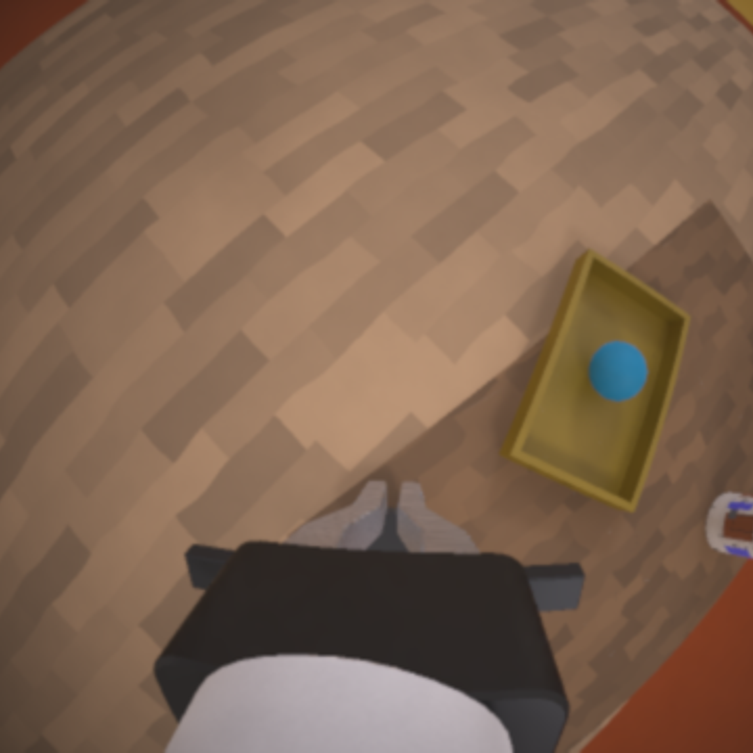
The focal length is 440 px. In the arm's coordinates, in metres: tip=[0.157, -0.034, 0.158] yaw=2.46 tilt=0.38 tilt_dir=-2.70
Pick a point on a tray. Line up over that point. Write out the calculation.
Tray: pixel (572, 404)
Spot straight below the gripper: (372, 472)
Gap right in the picture ~ 0.140 m
Gap up in the picture ~ 0.049 m
Picture right, in the arm's axes = (cos(yaw), sin(yaw)) = (cos(2.46), sin(2.46)) = (-0.777, 0.630)
Picture up, in the arm's axes = (-sin(yaw), cos(yaw)) = (-0.630, -0.777)
Move = gap right * picture right + gap up * picture up = 0.140 * (-0.777, 0.630) + 0.049 * (-0.630, -0.777) = (-0.140, 0.050) m
New position = tip + move = (0.157, -0.034) + (-0.140, 0.050) = (0.017, 0.016) m
Length of the move = sqrt((-0.140)**2 + 0.050**2) = 0.149 m
Lined up to begin with (within 0.02 m)? 0.149 >= 0.02, so no
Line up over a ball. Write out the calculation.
Ball: pixel (618, 371)
Spot straight below the gripper: (372, 472)
Gap right in the picture ~ 0.156 m
Gap up in the picture ~ 0.068 m
Picture right, in the arm's axes = (cos(yaw), sin(yaw)) = (cos(2.46), sin(2.46)) = (-0.777, 0.630)
Picture up, in the arm's axes = (-sin(yaw), cos(yaw)) = (-0.630, -0.777)
Move = gap right * picture right + gap up * picture up = 0.156 * (-0.777, 0.630) + 0.068 * (-0.630, -0.777) = (-0.164, 0.045) m
New position = tip + move = (0.157, -0.034) + (-0.164, 0.045) = (-0.007, 0.011) m
Length of the move = sqrt((-0.164)**2 + 0.045**2) = 0.170 m
Lined up to begin with (within 0.02 m)? 0.170 >= 0.02, so no
